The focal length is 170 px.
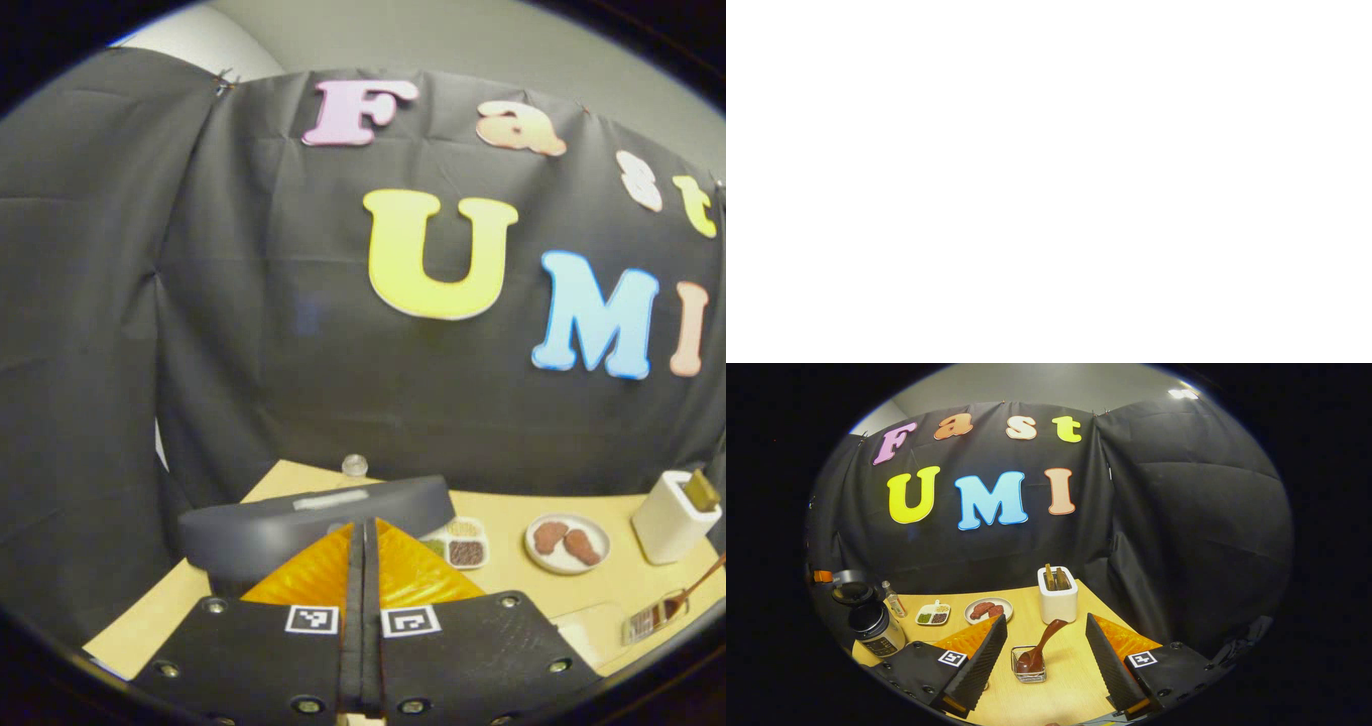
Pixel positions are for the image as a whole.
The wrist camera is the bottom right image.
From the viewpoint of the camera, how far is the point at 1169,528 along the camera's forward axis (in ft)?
2.21

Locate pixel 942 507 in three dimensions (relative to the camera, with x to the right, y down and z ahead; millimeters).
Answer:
(-526, -212, 672)

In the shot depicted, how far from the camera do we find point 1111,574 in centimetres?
96.4

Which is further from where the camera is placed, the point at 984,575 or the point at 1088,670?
the point at 984,575

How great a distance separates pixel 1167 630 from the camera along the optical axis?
616 millimetres

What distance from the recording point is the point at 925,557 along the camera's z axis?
2.212ft

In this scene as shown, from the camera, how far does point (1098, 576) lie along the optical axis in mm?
987

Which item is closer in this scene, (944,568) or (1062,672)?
(1062,672)

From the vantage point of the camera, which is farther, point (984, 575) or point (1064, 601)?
point (984, 575)

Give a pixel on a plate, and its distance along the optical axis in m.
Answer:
[967, 613], 0.548 m

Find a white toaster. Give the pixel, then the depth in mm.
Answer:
[1057, 601], 485 mm

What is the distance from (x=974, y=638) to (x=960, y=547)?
30.10 inches

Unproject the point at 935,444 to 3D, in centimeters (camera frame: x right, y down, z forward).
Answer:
(-61.8, -62.4, 56.6)

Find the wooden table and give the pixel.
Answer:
(1068, 679)

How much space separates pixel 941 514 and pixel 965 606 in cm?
50.9

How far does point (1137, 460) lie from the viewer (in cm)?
76.7

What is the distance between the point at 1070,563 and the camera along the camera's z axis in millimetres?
991

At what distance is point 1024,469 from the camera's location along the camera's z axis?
31.58 inches

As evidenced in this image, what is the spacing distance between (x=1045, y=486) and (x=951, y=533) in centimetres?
57.4

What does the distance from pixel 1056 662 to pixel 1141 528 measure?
2.770 ft

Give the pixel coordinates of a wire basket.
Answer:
[1028,665]
